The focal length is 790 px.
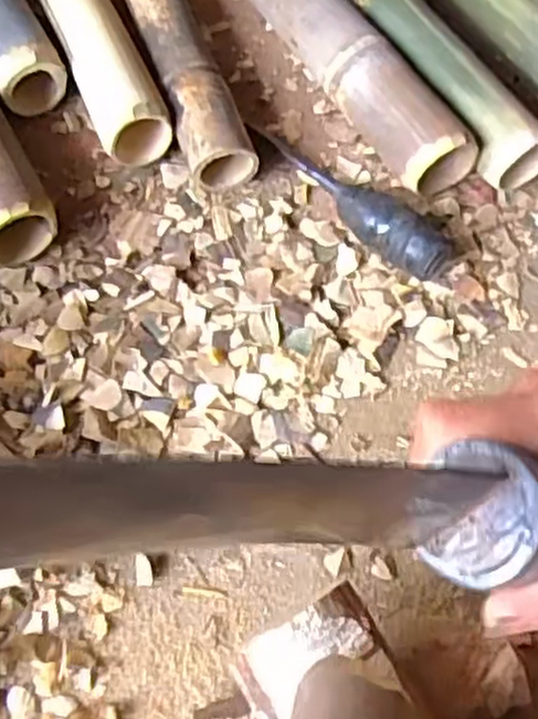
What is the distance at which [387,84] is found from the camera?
1.806ft

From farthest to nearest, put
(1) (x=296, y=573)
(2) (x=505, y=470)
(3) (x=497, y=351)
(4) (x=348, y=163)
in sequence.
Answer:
(4) (x=348, y=163) → (3) (x=497, y=351) → (1) (x=296, y=573) → (2) (x=505, y=470)

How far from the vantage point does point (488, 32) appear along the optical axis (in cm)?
63.9

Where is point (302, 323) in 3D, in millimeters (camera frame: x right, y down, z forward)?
(22, -25, 532)

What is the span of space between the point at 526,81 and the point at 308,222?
0.22 metres

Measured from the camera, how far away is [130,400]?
50.8cm

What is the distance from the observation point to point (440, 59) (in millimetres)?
572

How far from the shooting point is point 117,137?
1.793 ft

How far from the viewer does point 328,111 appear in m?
0.61

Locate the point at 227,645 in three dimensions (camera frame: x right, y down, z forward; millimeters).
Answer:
(-24, 156, 458)

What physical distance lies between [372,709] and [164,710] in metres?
0.17

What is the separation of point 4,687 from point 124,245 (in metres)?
0.28

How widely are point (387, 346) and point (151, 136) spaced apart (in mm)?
225

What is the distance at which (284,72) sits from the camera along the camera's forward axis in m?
0.63

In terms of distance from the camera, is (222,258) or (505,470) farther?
(222,258)

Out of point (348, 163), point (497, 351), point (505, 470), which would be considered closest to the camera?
point (505, 470)

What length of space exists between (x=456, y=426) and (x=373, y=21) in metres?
0.45

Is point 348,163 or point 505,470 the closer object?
point 505,470

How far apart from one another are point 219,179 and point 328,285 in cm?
11.2

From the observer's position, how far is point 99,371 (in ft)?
1.70

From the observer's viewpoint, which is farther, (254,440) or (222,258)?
(222,258)

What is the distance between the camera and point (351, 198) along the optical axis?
0.56 meters

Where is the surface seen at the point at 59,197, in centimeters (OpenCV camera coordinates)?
(-15.6, -12.0, 57.4)
